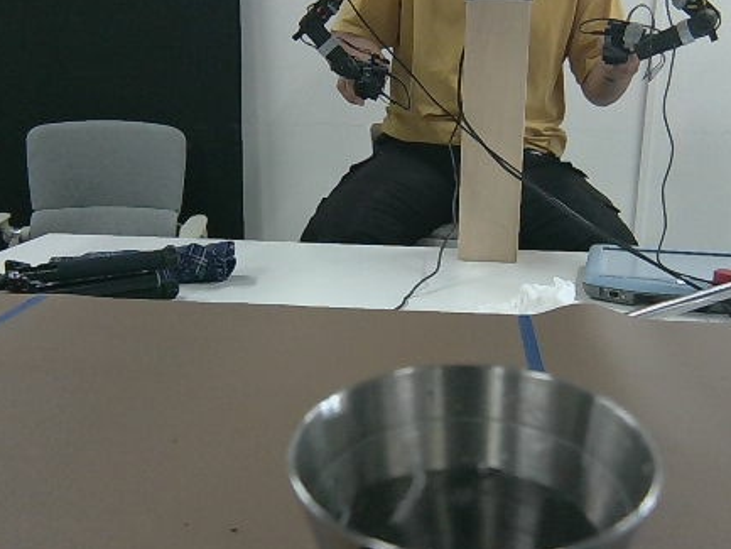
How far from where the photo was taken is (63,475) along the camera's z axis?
1.262 feet

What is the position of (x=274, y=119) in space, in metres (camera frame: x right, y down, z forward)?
(-0.287, -0.491, 2.489)

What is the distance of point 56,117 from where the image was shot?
2.38 m

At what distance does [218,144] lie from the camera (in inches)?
93.62

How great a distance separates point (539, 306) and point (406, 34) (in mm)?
926

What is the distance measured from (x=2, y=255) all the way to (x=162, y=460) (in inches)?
38.49

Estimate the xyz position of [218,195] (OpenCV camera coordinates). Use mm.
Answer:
(-447, -242, 2413)

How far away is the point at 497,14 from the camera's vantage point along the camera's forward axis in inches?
44.89

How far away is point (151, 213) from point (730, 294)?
1713mm

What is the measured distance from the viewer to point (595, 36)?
153.1 cm

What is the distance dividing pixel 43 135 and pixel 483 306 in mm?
1662

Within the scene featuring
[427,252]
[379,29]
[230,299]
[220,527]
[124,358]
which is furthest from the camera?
[379,29]

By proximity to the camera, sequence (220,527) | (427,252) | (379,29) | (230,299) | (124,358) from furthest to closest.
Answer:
(379,29)
(427,252)
(230,299)
(124,358)
(220,527)

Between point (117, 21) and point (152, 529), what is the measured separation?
7.306 ft

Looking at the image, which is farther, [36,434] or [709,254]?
[709,254]

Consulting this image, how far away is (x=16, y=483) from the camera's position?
37.8 cm

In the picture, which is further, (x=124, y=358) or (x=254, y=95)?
(x=254, y=95)

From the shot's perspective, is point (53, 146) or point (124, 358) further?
point (53, 146)

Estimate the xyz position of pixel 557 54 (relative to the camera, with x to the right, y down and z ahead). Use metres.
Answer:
(0.396, -0.452, 1.597)

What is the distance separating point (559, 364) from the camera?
524mm

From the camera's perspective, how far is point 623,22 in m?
1.28

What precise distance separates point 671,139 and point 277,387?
209.6 cm

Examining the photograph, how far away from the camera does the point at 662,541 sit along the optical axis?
327 millimetres
